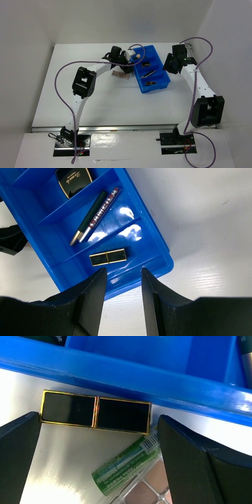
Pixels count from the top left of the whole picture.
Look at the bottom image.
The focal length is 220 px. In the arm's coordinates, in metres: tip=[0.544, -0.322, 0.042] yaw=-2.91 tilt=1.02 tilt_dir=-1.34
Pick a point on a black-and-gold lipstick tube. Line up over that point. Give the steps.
Black-and-gold lipstick tube: pixel (95, 412)
Where the gripper would land: (97, 419)
Error right in the picture: about -0.001 m
Error up in the picture: about 0.004 m
Picture right, in the arm's axes = (cos(yaw), sin(yaw)) = (cos(-2.91), sin(-2.91)) = (-0.973, -0.230)
Picture up, in the arm's axes = (-sin(yaw), cos(yaw)) = (0.230, -0.973)
Move = error right * picture right + error up * picture up = -0.001 * (-0.973, -0.230) + 0.004 * (0.230, -0.973) = (0.002, -0.004) m
New position = tip + move = (0.544, -0.322) + (0.002, -0.004) = (0.546, -0.326) m
Distance to move = sqrt(0.002^2 + (-0.004)^2) = 0.004 m
Lined up before the move (within 0.02 m)? 0.004 < 0.02, so yes
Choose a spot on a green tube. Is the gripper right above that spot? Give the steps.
Green tube: pixel (126, 466)
Where the gripper would land: (97, 419)
Error right in the picture: about 0.020 m
Error up in the picture: about -0.032 m
Picture right, in the arm's axes = (cos(yaw), sin(yaw)) = (cos(-2.91), sin(-2.91)) = (-0.973, -0.230)
Picture up, in the arm's axes = (-sin(yaw), cos(yaw)) = (0.230, -0.973)
Move = error right * picture right + error up * picture up = 0.020 * (-0.973, -0.230) + (-0.032) * (0.230, -0.973) = (-0.027, 0.027) m
New position = tip + move = (0.544, -0.322) + (-0.027, 0.027) = (0.517, -0.295) m
Distance to move = sqrt((-0.027)^2 + 0.027^2) = 0.038 m
Lined up (within 0.02 m)? 0.038 >= 0.02, so no
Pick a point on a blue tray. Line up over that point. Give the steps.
Blue tray: pixel (151, 373)
Where the gripper would land: (97, 419)
Error right in the picture: about 0.025 m
Error up in the picture: about 0.018 m
Picture right, in the arm's axes = (cos(yaw), sin(yaw)) = (cos(-2.91), sin(-2.91)) = (-0.973, -0.230)
Picture up, in the arm's axes = (-sin(yaw), cos(yaw)) = (0.230, -0.973)
Move = error right * picture right + error up * picture up = 0.025 * (-0.973, -0.230) + 0.018 * (0.230, -0.973) = (-0.020, -0.023) m
New position = tip + move = (0.544, -0.322) + (-0.020, -0.023) = (0.524, -0.345) m
Distance to move = sqrt((-0.020)^2 + (-0.023)^2) = 0.030 m
Lined up before the move (within 0.02 m)? 0.030 >= 0.02, so no
